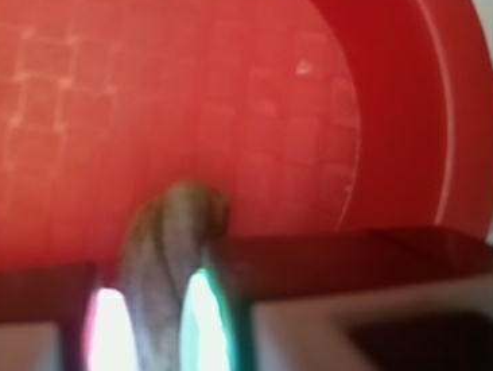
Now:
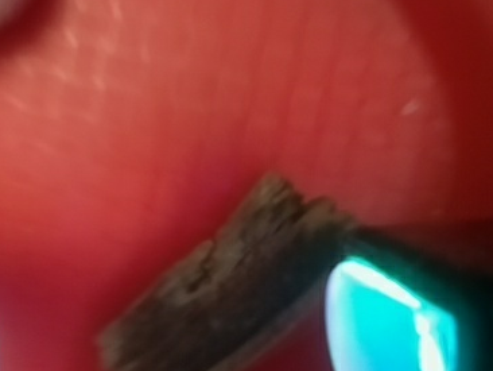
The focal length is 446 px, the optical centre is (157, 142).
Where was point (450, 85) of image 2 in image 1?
[347, 38]
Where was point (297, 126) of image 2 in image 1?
[171, 99]
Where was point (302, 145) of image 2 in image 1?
[180, 121]
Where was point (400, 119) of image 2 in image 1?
[294, 83]
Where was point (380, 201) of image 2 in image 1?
[280, 181]
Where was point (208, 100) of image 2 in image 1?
[63, 77]
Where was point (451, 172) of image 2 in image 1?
[361, 139]
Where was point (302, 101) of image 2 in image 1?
[175, 70]
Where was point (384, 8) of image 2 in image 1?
out of view
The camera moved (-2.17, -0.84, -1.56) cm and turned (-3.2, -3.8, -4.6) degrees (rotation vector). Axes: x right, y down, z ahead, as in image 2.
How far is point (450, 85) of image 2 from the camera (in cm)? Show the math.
Same point in image 1: (347, 38)
Lens distortion: too large to triangulate
Depth ~ 9.5 cm
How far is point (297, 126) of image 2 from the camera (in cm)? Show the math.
Same point in image 1: (171, 99)
Lens distortion: small
With the camera's turn undone = (171, 99) rotated by (3.2, 3.8, 4.6) degrees = (205, 76)
Disparity in x = 205 - 297 = -92 px
Pixels from centre = 205 - 157 = 48 px
Depth = (focal length * move right - pixels from centre * move ahead) / disparity = (446 * (-2.17) - 48 * (-1.56)) / (-92) = (-967.82 - (-74.88)) / (-92) = -892.94 / (-92) = 9.7 cm
